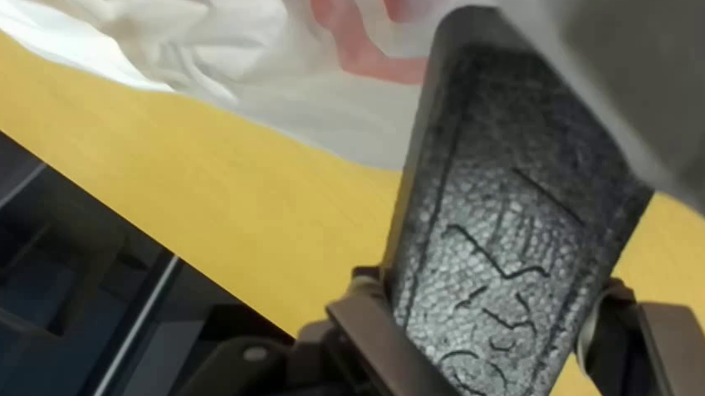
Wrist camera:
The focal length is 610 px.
Q1. What's the depth to the spot at (x=338, y=285)?
A1. around 71.9 cm

Q2. Along the viewing direction, how far away is the spot at (x=680, y=248)?
A2. around 45.7 cm

Q3. Which one is deeper in the image, the spot at (x=261, y=369) or the spot at (x=676, y=232)?
A3. the spot at (x=676, y=232)

Q4. how far away is the spot at (x=673, y=350) from the camera in this shot
A4. around 11.7 cm

